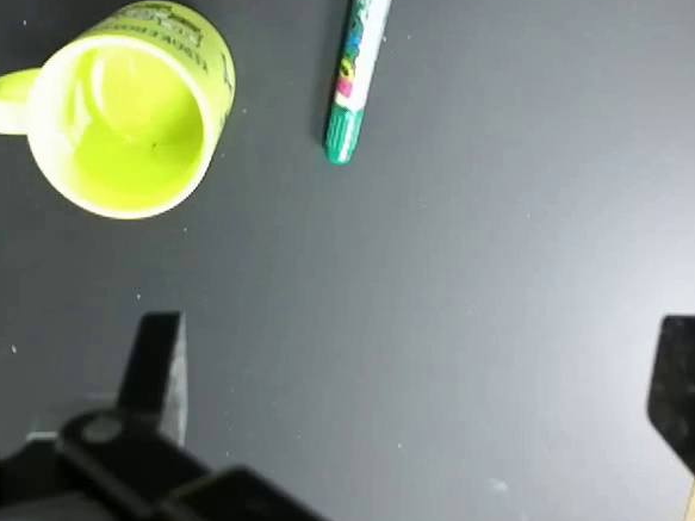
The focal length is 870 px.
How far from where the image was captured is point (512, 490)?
1.969ft

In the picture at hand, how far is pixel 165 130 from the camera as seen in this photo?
474 millimetres

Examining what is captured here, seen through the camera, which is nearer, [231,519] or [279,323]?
[231,519]

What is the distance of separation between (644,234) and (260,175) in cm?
21.9

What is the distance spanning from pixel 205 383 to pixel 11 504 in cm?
46.7

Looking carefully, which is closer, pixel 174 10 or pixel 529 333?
pixel 174 10

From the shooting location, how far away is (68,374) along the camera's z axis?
56.9 centimetres

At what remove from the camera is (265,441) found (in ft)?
1.930

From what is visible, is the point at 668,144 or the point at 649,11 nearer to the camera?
the point at 649,11

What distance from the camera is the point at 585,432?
0.577 m

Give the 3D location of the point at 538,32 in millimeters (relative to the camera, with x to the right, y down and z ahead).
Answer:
(97, -118, 463)

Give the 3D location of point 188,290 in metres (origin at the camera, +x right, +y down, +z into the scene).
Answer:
(-0.099, 0.018, 0.537)

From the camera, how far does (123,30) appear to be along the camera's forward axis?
383mm

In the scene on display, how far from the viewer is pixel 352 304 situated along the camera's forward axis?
539 mm

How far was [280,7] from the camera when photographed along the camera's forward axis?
458mm

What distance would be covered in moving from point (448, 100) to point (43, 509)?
1.316 feet

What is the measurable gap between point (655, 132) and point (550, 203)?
0.065m
